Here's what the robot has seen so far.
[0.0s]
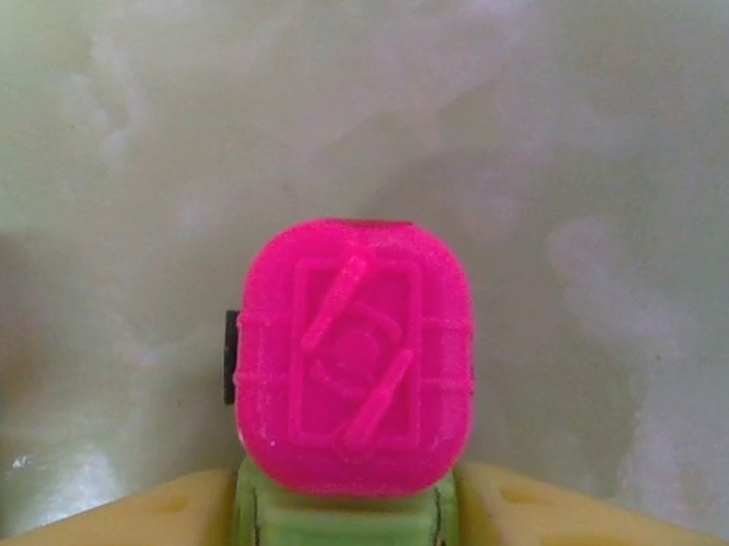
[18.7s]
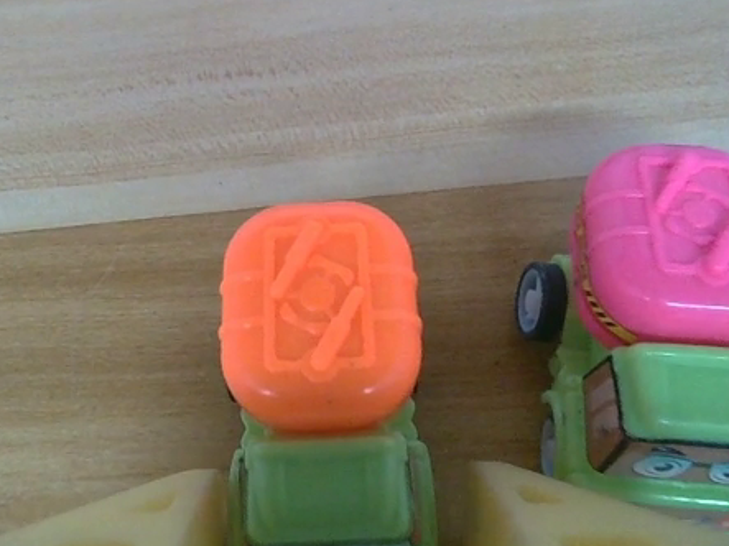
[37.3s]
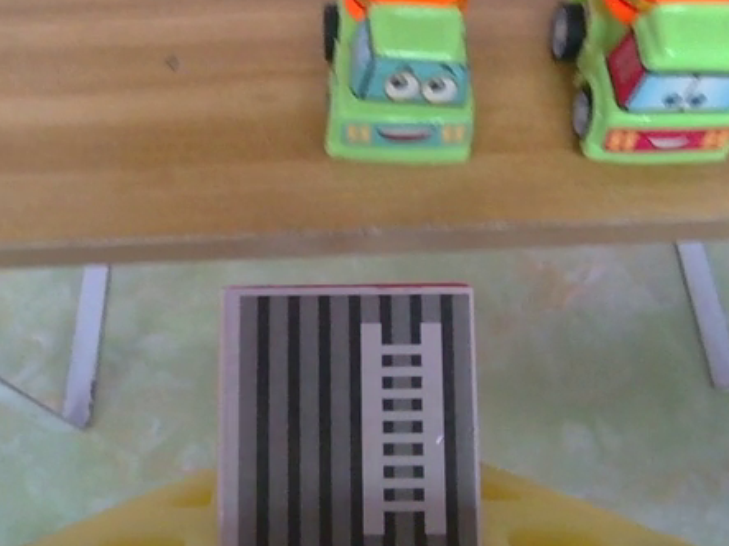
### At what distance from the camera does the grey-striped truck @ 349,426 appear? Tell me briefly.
The depth of the grey-striped truck @ 349,426 is 6.6 centimetres.

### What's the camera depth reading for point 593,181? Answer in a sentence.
Seen from the camera, point 593,181 lies at a depth of 13.6 centimetres.

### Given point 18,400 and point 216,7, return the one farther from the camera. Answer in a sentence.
Of point 18,400 and point 216,7, the one farther from the camera is point 18,400.

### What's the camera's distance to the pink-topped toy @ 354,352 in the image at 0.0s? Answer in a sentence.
The photo places the pink-topped toy @ 354,352 in the image at 0.0s at a depth of 6.9 centimetres.

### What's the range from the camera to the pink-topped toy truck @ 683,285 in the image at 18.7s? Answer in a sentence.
As far as I can tell, the pink-topped toy truck @ 683,285 in the image at 18.7s is 8.0 centimetres from the camera.

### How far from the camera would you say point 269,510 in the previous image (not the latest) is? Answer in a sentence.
The distance between the lens and point 269,510 in the previous image (not the latest) is 7.7 centimetres.

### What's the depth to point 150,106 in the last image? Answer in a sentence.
Point 150,106 in the last image appears at a camera distance of 14.3 centimetres.

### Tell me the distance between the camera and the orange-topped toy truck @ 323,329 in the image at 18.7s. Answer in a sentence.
Relative to the camera, the orange-topped toy truck @ 323,329 in the image at 18.7s sits at a depth of 7.7 centimetres.

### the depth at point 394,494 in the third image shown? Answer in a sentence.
The distance between the camera and point 394,494 in the third image shown comes out to 6.5 centimetres.

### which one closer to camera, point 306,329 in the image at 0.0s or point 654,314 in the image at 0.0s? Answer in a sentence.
Between point 306,329 in the image at 0.0s and point 654,314 in the image at 0.0s, the one more in the foreground is point 306,329 in the image at 0.0s.

